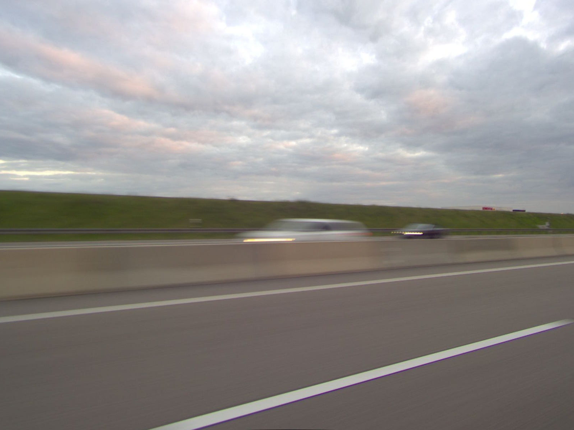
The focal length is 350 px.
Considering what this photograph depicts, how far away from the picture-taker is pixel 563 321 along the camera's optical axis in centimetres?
520

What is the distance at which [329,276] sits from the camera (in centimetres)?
881

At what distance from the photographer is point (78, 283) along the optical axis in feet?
21.1

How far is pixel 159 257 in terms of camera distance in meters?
7.23

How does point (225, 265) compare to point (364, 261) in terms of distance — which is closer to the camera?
point (225, 265)

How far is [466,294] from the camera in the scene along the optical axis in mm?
6964

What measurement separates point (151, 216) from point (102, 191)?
4.93m

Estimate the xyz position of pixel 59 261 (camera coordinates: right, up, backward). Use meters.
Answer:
(-4.05, -0.80, -6.37)

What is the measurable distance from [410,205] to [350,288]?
43.7 metres

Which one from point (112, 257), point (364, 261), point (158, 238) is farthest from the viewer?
point (158, 238)

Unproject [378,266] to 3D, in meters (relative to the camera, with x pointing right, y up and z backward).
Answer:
(2.58, -1.40, -9.90)

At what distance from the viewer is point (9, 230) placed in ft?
66.7

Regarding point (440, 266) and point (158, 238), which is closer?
point (440, 266)

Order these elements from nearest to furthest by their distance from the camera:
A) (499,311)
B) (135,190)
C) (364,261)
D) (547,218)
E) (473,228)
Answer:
(499,311), (364,261), (135,190), (473,228), (547,218)

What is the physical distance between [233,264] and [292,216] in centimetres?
2753

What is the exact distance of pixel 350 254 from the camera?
9.62 m

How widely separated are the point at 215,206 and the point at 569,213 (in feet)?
238

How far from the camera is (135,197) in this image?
30.4 meters

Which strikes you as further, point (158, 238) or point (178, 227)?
point (178, 227)

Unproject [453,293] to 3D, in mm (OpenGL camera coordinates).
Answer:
(3368, -1520, -7071)

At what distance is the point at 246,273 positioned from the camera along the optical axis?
314 inches

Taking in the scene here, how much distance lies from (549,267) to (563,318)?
7.11 metres

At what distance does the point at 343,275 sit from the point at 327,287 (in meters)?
1.62
